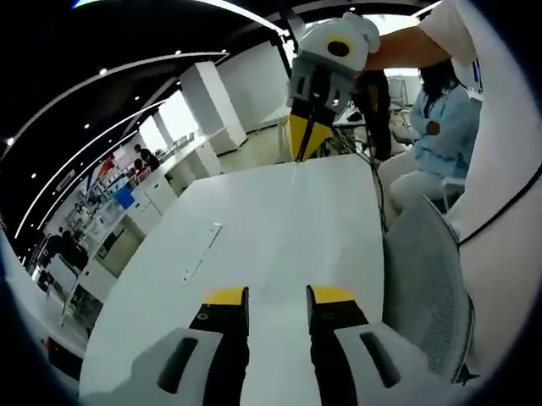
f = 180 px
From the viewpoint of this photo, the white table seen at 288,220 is 59.3cm away.
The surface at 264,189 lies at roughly 79.7cm from the camera.
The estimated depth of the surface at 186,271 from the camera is 55.6cm.
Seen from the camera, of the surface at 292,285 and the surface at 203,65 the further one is the surface at 203,65.
